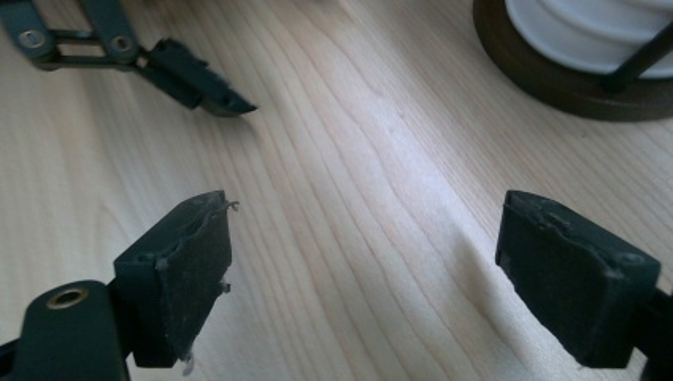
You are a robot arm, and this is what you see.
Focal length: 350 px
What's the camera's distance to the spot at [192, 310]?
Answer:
about 7.4 cm
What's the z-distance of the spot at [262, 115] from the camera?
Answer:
about 15.4 cm
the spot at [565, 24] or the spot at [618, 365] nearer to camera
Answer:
the spot at [618, 365]
